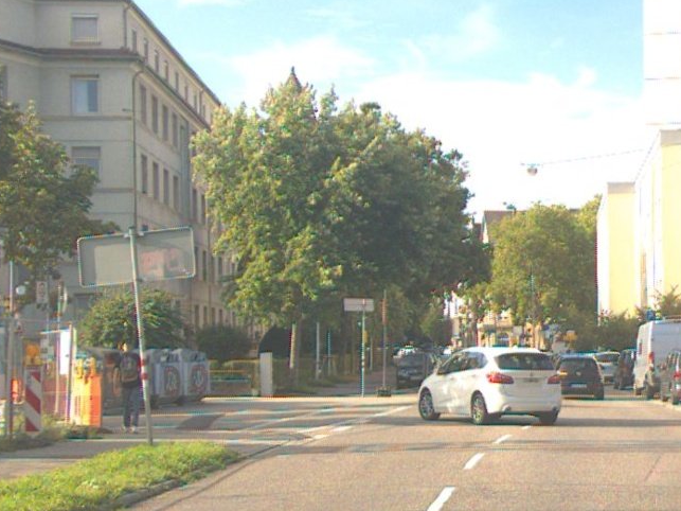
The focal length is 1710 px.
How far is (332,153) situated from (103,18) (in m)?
18.1

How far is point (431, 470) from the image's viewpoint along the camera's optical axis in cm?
2236

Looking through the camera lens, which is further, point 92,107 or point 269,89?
point 92,107

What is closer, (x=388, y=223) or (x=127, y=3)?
(x=388, y=223)

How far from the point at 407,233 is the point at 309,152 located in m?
4.85

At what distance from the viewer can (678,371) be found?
51.1m

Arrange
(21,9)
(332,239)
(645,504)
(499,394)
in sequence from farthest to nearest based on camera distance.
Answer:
(21,9) > (332,239) > (499,394) > (645,504)

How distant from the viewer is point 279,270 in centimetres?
6310

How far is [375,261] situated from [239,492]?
4508 centimetres

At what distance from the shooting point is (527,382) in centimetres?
3507

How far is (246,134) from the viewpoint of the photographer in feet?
210

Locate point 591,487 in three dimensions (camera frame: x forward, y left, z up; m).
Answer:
(18.41, -2.71, -2.40)

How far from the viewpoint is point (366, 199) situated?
62.9 meters

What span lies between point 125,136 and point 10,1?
7017 mm

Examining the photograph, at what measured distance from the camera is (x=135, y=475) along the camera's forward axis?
21458mm

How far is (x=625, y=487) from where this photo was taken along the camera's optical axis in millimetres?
18287

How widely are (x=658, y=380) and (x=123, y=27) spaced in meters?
32.3

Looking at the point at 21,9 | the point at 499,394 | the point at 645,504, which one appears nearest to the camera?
the point at 645,504

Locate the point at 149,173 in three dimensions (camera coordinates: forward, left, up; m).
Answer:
(81.10, 8.57, 3.54)

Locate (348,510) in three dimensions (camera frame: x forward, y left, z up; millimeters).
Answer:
(17212, -81, -2429)

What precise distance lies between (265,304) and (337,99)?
8113mm

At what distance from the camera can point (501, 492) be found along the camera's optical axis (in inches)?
722

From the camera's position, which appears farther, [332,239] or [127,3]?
[127,3]
